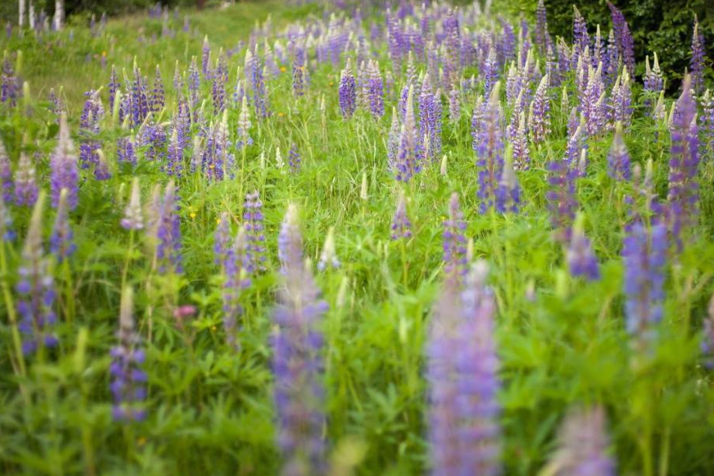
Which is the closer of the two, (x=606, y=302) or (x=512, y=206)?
(x=606, y=302)

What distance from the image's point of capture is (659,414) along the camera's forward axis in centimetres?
220

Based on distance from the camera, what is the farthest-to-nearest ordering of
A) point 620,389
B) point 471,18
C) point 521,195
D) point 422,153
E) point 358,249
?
1. point 471,18
2. point 422,153
3. point 521,195
4. point 358,249
5. point 620,389

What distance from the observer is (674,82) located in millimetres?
7543

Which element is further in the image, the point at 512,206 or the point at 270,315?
the point at 512,206

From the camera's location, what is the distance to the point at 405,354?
2.63m

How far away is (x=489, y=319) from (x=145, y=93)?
552cm

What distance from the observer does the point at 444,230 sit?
3.67 m

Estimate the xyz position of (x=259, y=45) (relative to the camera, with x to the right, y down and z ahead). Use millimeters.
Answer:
(-1577, -3138, 11507)

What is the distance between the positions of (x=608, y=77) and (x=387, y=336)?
4.85 m

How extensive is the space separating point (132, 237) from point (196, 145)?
5.12 ft

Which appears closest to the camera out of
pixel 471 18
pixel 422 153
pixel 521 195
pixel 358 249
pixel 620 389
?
pixel 620 389

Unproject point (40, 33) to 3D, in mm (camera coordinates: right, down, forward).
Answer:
(-6048, -3911, 13654)

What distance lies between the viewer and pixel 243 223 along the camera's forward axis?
442 centimetres

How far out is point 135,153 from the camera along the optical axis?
4705 mm

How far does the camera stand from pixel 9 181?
3475mm

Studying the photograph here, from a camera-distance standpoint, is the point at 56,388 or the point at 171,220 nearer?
the point at 56,388

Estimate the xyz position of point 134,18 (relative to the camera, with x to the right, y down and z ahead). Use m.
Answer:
(-6.20, -6.13, 19.79)

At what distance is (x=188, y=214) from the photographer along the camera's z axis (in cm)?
463

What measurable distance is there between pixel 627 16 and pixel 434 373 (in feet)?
21.6

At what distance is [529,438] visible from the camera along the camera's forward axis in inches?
90.1

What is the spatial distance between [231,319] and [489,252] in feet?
5.20

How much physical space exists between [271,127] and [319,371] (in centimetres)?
431
